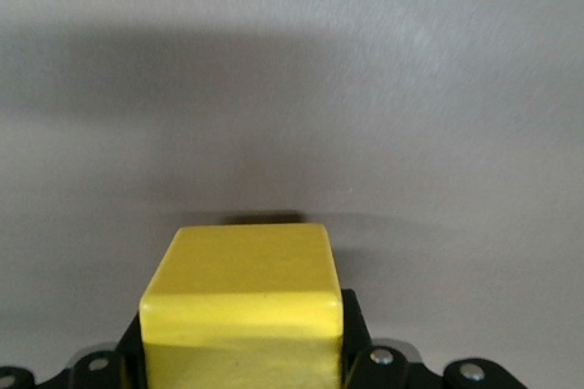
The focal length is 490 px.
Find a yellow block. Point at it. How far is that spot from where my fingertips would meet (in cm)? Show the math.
Where the fingertips would meet: pixel (251, 314), depth ≈ 16.4 cm
Yellow block: pixel (243, 301), depth ≈ 12.0 cm
Forward = object depth − fingertip depth = 12.0 − 16.4 = -4.4 cm
Right of the fingertips ≈ 0.1 cm
Down from the fingertips ≈ -1.9 cm
Total distance = √(forward² + right² + down²) = √((-4.4)² + 0.1² + (-1.9)²) = 4.8 cm
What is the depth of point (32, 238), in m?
0.17
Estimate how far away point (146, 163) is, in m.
0.17
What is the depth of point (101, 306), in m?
0.18
